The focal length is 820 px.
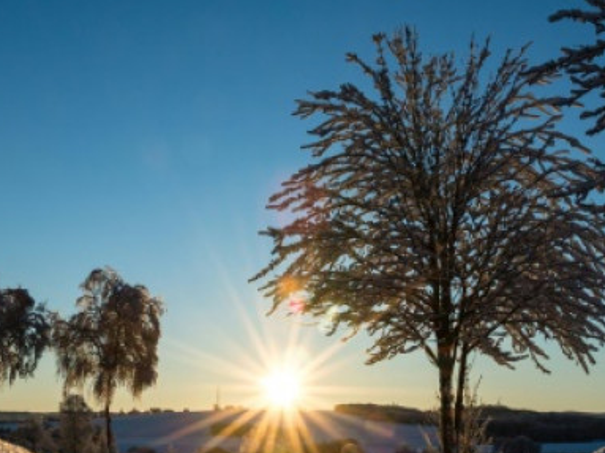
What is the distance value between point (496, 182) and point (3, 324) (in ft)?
53.5

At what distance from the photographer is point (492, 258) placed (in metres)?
12.4

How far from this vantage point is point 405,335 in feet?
41.5

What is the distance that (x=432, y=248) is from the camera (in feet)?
41.2

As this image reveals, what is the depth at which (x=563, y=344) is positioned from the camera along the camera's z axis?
12411 mm

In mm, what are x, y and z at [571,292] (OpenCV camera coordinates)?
(3876, 968, 11862)

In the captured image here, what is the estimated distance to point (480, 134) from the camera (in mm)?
12997

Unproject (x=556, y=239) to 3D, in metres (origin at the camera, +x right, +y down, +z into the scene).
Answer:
(3.75, 0.20, 12.14)

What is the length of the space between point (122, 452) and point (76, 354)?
13220 mm

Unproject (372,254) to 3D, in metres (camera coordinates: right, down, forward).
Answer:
(1.07, 0.45, 12.60)

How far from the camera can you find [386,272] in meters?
12.5

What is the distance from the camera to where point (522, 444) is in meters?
29.6

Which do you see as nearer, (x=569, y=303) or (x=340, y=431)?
(x=569, y=303)

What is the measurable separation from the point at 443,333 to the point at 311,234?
256 centimetres

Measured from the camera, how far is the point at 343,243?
12769 mm

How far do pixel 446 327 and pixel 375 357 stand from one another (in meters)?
1.20

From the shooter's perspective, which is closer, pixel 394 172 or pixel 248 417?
pixel 394 172

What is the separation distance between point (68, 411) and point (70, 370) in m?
3.17

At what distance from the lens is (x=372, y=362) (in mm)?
12882

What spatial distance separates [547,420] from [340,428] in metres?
14.1
